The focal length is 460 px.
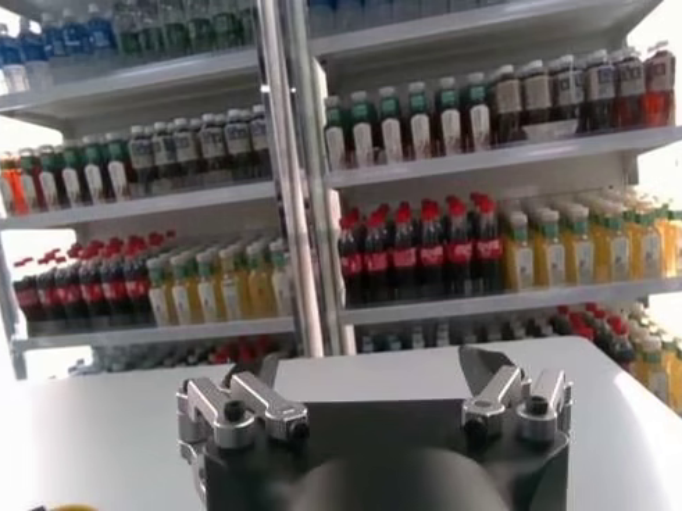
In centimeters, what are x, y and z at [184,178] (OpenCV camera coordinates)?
(-43.6, -21.4, 130.1)

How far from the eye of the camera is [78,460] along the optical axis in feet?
1.641

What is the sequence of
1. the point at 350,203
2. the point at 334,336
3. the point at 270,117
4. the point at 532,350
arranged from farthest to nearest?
the point at 350,203, the point at 334,336, the point at 270,117, the point at 532,350

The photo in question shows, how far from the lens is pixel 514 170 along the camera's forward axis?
1427 mm

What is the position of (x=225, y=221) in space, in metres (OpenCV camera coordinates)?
(-0.389, -0.115, 1.577)

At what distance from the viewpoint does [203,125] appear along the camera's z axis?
1261 millimetres

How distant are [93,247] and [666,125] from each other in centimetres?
163.3

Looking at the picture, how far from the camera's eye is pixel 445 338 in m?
1.259

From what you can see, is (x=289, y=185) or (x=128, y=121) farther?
(x=128, y=121)

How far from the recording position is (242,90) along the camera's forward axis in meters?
1.450

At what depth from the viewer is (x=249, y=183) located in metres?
1.225

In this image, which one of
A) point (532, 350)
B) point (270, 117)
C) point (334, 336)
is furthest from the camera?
point (334, 336)

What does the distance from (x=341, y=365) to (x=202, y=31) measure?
1032 millimetres

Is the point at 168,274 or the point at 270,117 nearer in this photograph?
the point at 270,117

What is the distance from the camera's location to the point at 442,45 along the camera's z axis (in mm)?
1253

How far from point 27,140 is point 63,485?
1816mm

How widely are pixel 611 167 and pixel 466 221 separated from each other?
0.603 meters

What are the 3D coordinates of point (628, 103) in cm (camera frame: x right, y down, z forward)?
(67.9, -35.9, 105.7)

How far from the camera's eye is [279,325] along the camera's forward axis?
1219 mm

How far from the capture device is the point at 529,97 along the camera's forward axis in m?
1.100

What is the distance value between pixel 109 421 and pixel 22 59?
1.215m

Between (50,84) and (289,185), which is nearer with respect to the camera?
(289,185)

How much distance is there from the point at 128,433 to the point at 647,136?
3.875 feet
